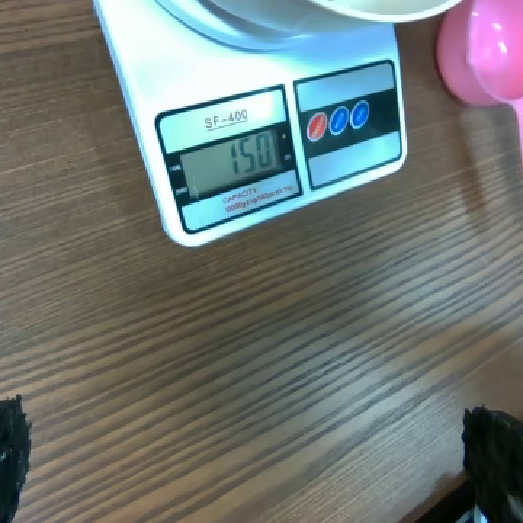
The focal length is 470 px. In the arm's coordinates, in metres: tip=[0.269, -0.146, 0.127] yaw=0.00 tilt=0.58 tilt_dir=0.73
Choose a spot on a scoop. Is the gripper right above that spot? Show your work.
Scoop: at (494, 38)
Where the gripper would land: (124, 311)
Offset right in the picture ≈ 0.233 m
Offset up in the picture ≈ 0.164 m
Picture right, in the arm's axes = (cos(yaw), sin(yaw)) = (cos(0.00), sin(0.00)) = (1.000, 0.000)
Picture up, in the arm's axes = (-sin(yaw), cos(yaw)) = (0.000, 1.000)
Move = offset right × picture right + offset up × picture up = 0.233 × (1.000, 0.000) + 0.164 × (0.000, 1.000) = (0.233, 0.164) m
Target = tip + move = (0.269, -0.146) + (0.233, 0.164) = (0.502, 0.018) m
Distance to move = √(0.233² + 0.164²) = 0.285 m
Lined up (within 0.02 m)? 0.285 ≥ 0.02, so no
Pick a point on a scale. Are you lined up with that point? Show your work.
Scale: at (268, 116)
Where the gripper would land: (124, 311)
Offset right in the picture ≈ 0.064 m
Offset up in the picture ≈ 0.092 m
Picture right, in the arm's axes = (cos(yaw), sin(yaw)) = (cos(0.00), sin(0.00)) = (1.000, 0.000)
Picture up, in the arm's axes = (-sin(yaw), cos(yaw)) = (0.000, 1.000)
Move = offset right × picture right + offset up × picture up = 0.064 × (1.000, 0.000) + 0.092 × (0.000, 1.000) = (0.064, 0.092) m
Target = tip + move = (0.269, -0.146) + (0.064, 0.092) = (0.333, -0.054) m
Distance to move = √(0.064² + 0.092²) = 0.112 m
Lined up (within 0.02 m)? 0.112 ≥ 0.02, so no
